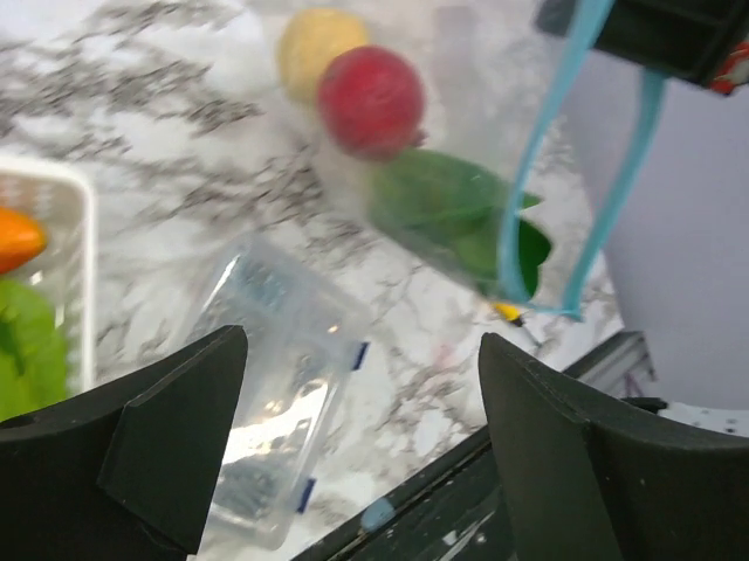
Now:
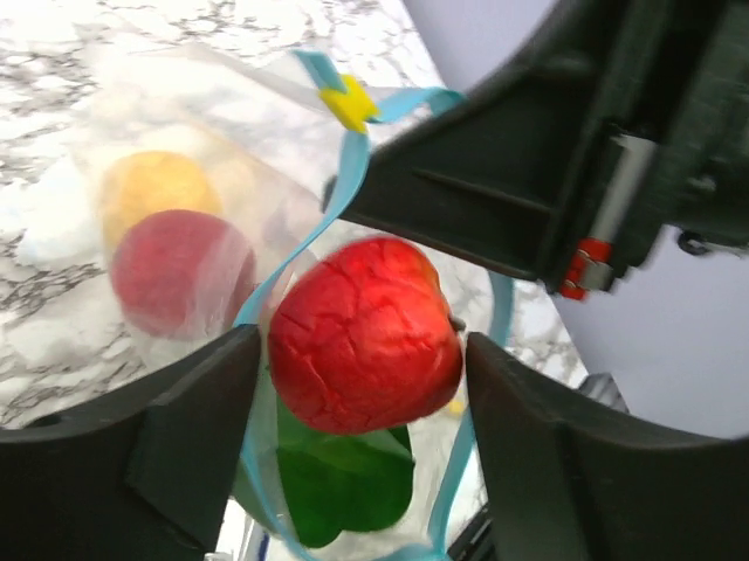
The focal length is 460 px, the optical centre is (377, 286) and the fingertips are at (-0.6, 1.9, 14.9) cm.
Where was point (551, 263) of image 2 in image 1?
[707, 65]
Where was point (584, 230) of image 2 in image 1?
[743, 36]
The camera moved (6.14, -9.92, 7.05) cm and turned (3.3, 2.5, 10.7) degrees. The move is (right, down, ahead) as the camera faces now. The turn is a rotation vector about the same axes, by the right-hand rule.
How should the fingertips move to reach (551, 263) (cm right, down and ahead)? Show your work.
In image 1: (707, 65)
Lens distortion: small
Corrected for the turn = (707, 65) rotated by (-3.3, -2.5, -10.7) degrees = (628, 50)
Shift in y = 50 - 263 = -213 px
Pixels from centre = 50 - 286 = -236 px
Depth = (focal length * move down - pixels from centre * move ahead) / shift = (460 * (-9.92) - (-236) * 7.05) / (-213) = (-4563.2 - (-1663.8)) / (-213) = -2899.4 / (-213) = 13.6 cm
Right of the camera = (x - centre x) * depth / focal length = (551 - 377) * 13.6 / 460 = 5.1 cm
Down from the camera = (y - centre y) * depth / focal length = (263 - 286) * 13.6 / 460 = -0.7 cm
Offset = (right, down, depth) - fingertips = (5.1, -0.7, 13.6) - (-0.6, 1.9, 14.9) = (5.7, -2.6, -1.3) cm
Is that point where the fingertips would close? no
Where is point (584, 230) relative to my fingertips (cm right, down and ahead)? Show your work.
In image 1: (743, 36)
Lens distortion: small
Corrected for the turn = (743, 36) rotated by (-3.3, -2.5, -10.7) degrees = (654, 19)
Shift in y = 19 - 230 = -211 px
Pixels from centre = 19 - 286 = -267 px
Depth = (focal length * move down - pixels from centre * move ahead) / shift = (460 * (-9.92) - (-267) * 7.05) / (-211) = (-4563.2 - (-1882.35)) / (-211) = -2680.85 / (-211) = 12.7 cm
Right of the camera = (x - centre x) * depth / focal length = (584 - 377) * 12.7 / 460 = 5.7 cm
Down from the camera = (y - centre y) * depth / focal length = (230 - 286) * 12.7 / 460 = -1.5 cm
Offset = (right, down, depth) - fingertips = (5.7, -1.5, 12.7) - (-0.6, 1.9, 14.9) = (6.3, -3.4, -2.2) cm
Is that point where the fingertips would close? no
